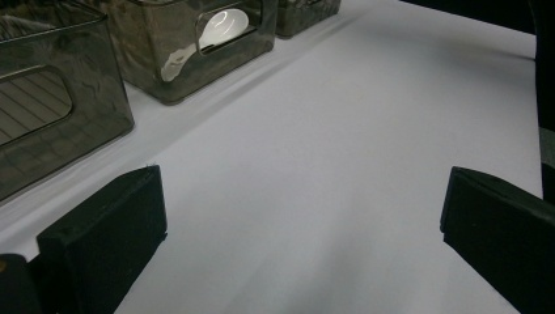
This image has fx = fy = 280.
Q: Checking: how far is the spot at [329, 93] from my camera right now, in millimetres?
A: 264 mm
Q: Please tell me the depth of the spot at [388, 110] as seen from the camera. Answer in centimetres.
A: 25.4 cm
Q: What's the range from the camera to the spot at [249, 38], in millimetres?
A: 269 mm
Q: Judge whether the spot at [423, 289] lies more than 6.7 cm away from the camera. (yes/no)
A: Yes
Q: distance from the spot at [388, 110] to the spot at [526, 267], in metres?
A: 0.206 m
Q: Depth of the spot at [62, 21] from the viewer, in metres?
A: 0.183 m
